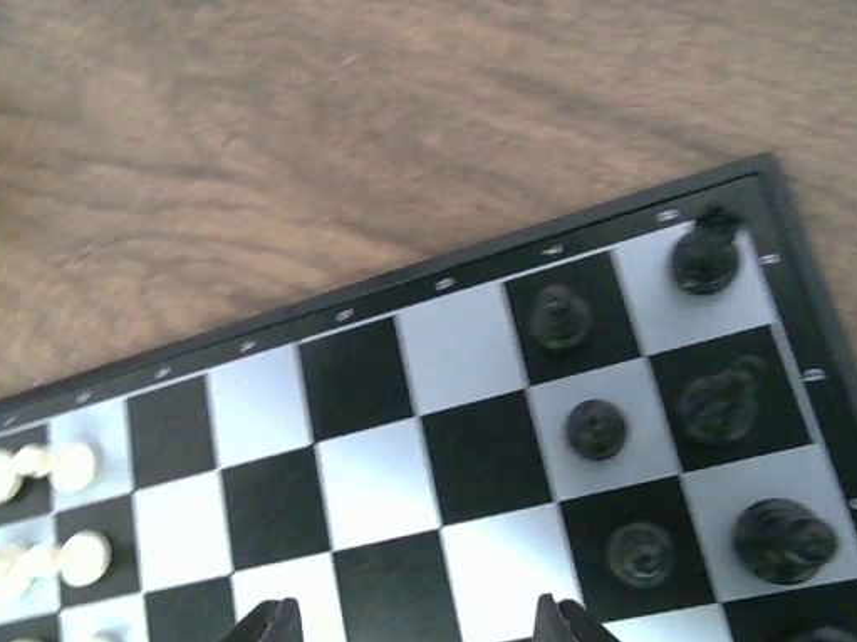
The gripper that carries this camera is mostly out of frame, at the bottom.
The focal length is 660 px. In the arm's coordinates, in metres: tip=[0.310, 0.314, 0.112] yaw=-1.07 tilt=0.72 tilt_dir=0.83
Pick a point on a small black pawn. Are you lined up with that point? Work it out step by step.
Small black pawn: at (705, 258)
Going straight down, the gripper lands at: (499, 604)
Error right in the picture ≈ 0.056 m
Error up in the picture ≈ 0.085 m
Picture right, in the arm's axes = (cos(yaw), sin(yaw)) = (cos(-1.07), sin(-1.07)) = (0.480, -0.877)
Picture up, in the arm's axes = (-sin(yaw), cos(yaw)) = (0.877, 0.480)
Move = error right * picture right + error up * picture up = 0.056 * (0.480, -0.877) + 0.085 * (0.877, 0.480) = (0.101, -0.008) m
Target = tip + move = (0.310, 0.314) + (0.101, -0.008) = (0.411, 0.306) m
Length of the move = sqrt(0.101^2 + (-0.008)^2) = 0.101 m
Lined up (within 0.02 m)? 0.101 >= 0.02, so no
